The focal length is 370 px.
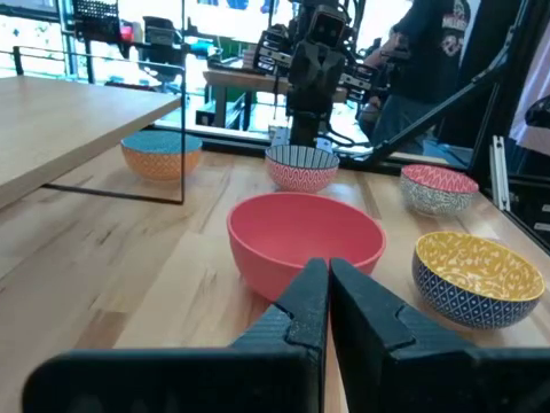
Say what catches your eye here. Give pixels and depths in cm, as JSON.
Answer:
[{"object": "red bowl", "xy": [307, 240], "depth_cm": 42.0}]

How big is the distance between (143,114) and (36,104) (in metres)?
0.091

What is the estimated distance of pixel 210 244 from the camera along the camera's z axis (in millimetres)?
444

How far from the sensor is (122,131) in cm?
31.7

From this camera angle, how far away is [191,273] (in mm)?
388

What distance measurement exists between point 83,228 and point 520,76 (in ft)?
2.460

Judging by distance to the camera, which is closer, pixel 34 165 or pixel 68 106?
pixel 34 165

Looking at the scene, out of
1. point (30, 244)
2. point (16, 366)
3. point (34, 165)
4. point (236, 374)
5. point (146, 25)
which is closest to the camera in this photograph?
point (236, 374)

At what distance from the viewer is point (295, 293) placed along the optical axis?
8.0cm

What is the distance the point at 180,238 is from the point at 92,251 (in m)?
0.095

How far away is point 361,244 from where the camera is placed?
379 mm

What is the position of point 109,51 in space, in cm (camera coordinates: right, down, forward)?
(-162.3, -152.5, 371.5)

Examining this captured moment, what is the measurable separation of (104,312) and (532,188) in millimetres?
814

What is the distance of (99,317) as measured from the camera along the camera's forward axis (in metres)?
0.319

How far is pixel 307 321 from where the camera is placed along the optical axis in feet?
0.219

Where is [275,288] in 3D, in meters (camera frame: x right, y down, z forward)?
(0.001, 0.069, 0.310)

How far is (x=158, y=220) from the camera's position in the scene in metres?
0.484

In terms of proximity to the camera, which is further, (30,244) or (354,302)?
(30,244)
